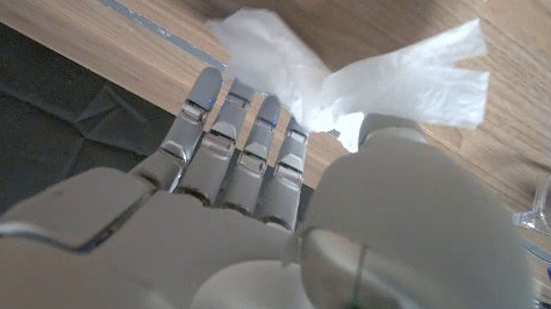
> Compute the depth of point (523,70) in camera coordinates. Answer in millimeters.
135 millimeters
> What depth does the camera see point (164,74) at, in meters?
0.310 meters
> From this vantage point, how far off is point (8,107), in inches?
15.5 inches
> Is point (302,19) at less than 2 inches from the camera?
no
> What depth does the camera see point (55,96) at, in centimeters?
41.6 centimeters
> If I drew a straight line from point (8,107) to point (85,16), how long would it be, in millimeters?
294 millimeters
